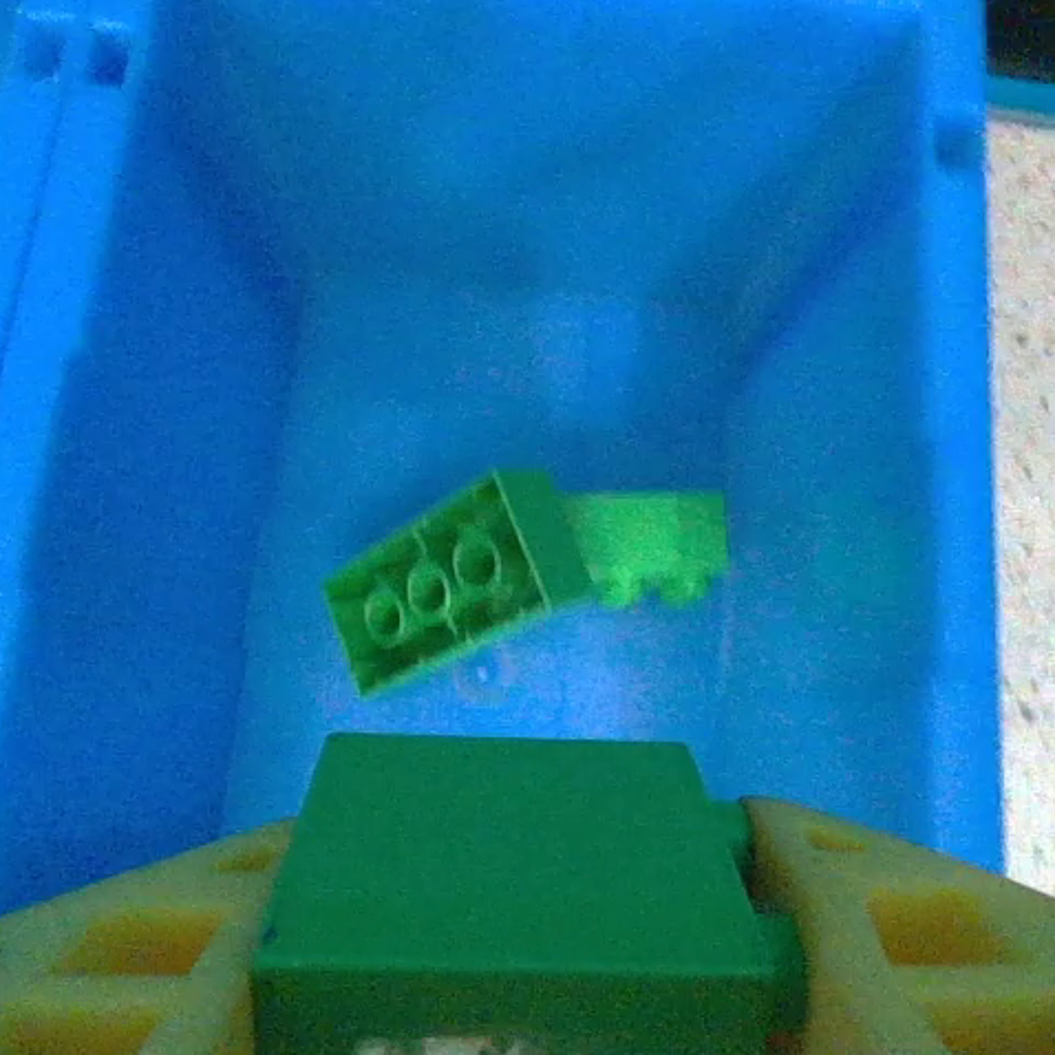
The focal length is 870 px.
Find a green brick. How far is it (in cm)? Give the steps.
Location: (499, 846)
Opposite edges: (272, 893), (747, 893)
Apparent span = 747 − 272 = 475 px
True span ≈ 3.8 cm
Depth = focal length × true span / apparent span = 870 × 3.8 / 475 = 7.0 cm
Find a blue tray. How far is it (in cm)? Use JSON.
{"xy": [842, 327], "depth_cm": 17.1}
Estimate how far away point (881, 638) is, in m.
0.144
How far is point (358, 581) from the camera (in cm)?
21.0
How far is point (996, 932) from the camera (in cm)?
6.4
